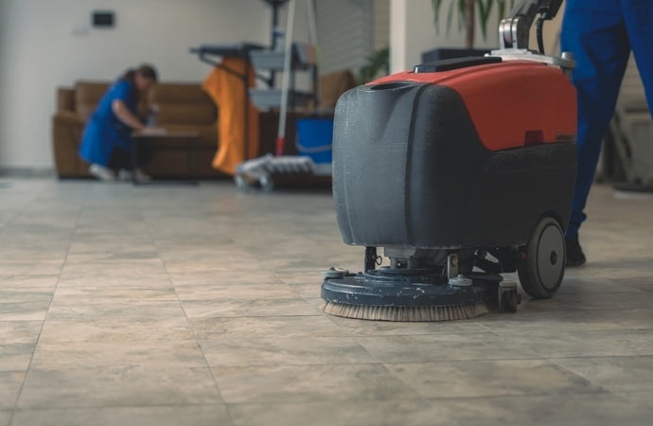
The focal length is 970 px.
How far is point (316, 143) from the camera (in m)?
5.762
